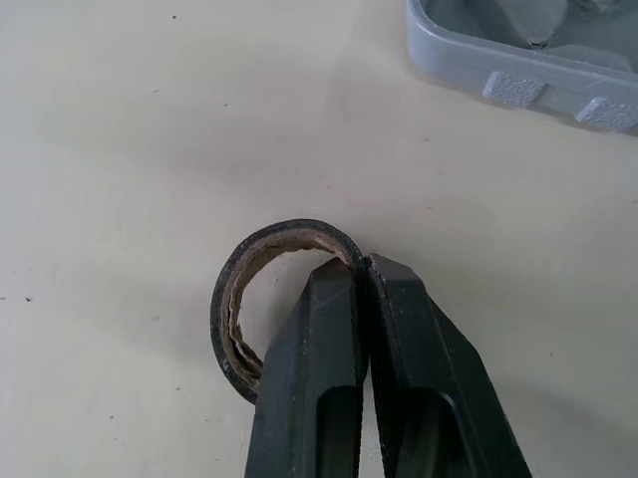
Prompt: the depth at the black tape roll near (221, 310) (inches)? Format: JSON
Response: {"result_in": 4}

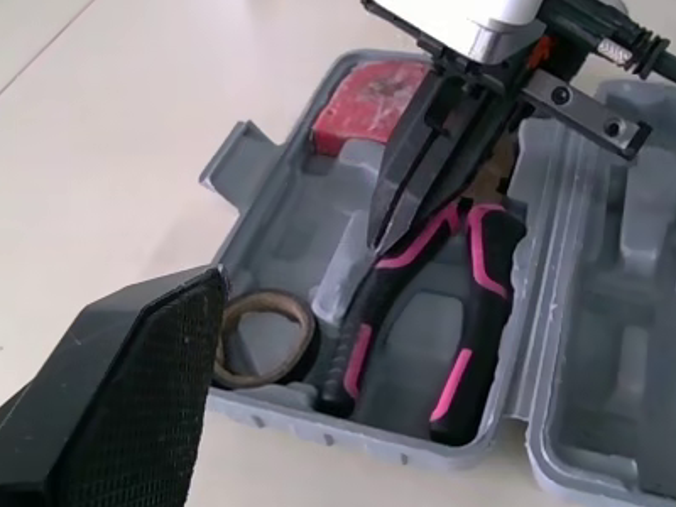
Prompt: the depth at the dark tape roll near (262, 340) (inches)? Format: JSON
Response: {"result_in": 10}

